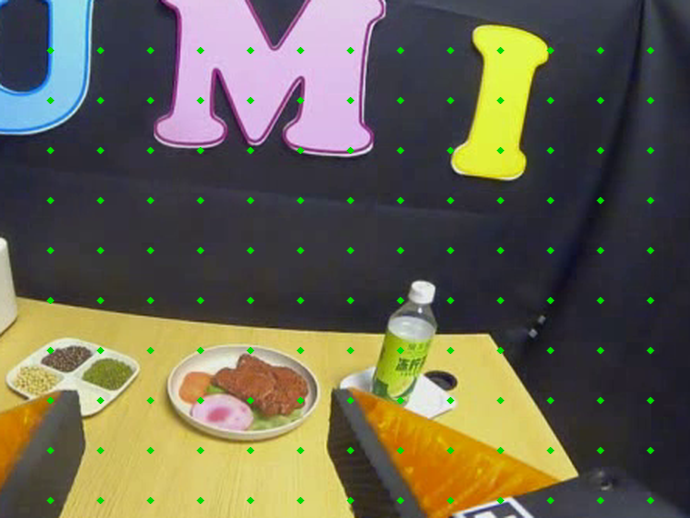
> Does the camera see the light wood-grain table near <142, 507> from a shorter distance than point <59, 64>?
yes
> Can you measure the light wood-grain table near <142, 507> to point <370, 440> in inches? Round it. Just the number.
18
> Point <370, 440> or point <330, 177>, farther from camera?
point <330, 177>
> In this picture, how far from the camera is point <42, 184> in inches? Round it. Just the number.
28
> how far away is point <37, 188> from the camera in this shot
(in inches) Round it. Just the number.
28
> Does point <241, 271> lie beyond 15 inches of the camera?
yes
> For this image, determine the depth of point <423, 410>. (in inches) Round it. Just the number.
26
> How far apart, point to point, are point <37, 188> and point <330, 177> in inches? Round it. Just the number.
19
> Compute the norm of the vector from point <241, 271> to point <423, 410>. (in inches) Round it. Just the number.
16
